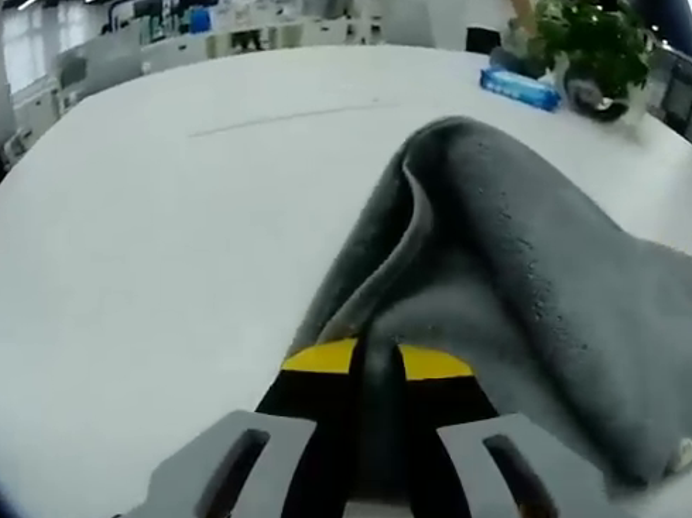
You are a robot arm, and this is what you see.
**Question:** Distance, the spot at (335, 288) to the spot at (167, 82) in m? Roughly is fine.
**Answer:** 0.69 metres.

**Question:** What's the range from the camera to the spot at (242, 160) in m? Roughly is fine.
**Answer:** 0.24 metres.

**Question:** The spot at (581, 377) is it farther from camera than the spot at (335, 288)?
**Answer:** No.

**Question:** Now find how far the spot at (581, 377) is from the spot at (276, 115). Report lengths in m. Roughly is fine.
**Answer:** 0.36 metres.

